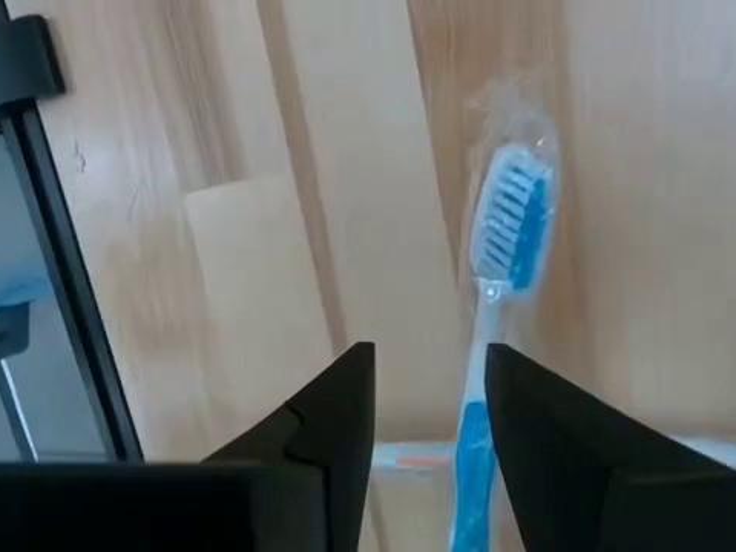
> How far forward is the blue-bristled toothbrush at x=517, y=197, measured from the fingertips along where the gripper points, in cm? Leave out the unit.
3.4
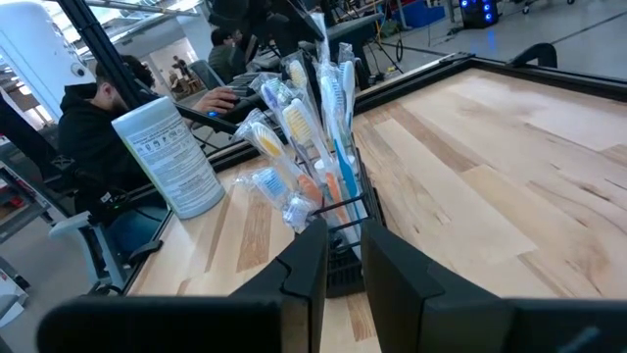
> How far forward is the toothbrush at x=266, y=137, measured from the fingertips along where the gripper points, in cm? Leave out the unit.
12.8
